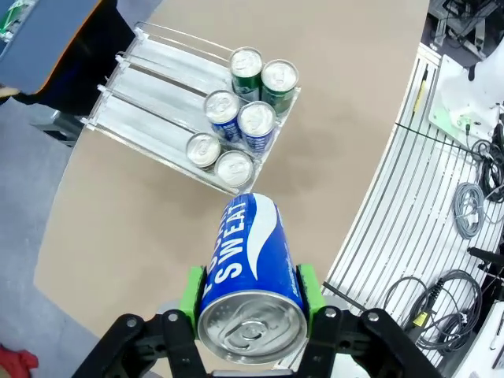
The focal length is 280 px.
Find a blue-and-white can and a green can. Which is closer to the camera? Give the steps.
Blue-and-white can: at (253, 320), depth ≈ 11.2 cm
Green can: at (280, 75), depth ≈ 38.5 cm
Depths: 11.2 < 38.5
Answer: blue-and-white can
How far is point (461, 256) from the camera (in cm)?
63.0
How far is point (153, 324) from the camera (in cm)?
10.1
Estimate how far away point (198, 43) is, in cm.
53.3
